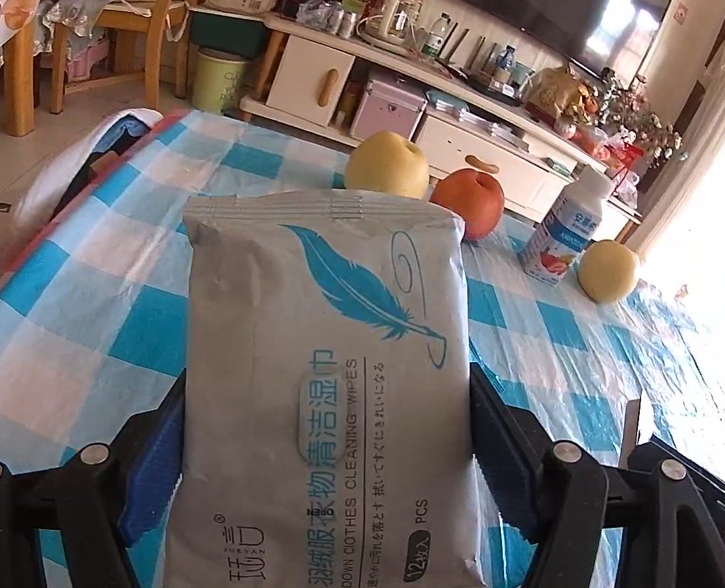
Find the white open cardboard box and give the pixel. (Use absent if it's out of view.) absent
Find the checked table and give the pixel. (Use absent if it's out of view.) (x=88, y=298)
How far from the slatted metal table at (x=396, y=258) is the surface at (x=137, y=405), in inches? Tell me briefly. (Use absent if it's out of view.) absent
